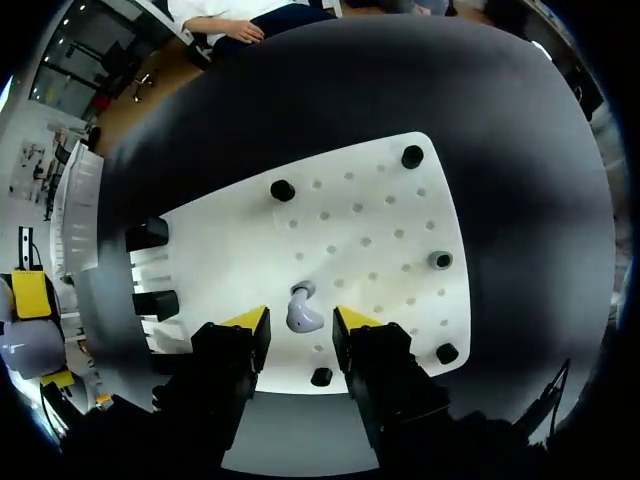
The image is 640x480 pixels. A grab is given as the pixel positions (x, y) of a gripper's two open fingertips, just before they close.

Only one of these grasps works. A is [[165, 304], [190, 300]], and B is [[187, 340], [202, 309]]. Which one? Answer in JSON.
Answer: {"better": "A", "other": "slips"}

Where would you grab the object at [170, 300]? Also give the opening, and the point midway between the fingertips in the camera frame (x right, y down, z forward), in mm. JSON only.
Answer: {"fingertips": [[173, 280], [181, 324]], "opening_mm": 37, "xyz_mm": [-106, 56, 140]}

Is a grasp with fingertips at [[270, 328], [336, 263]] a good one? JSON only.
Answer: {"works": true}

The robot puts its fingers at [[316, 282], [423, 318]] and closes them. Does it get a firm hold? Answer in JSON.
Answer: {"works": false, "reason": "slips"}

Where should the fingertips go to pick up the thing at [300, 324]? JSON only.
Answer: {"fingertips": [[284, 319], [333, 284]]}

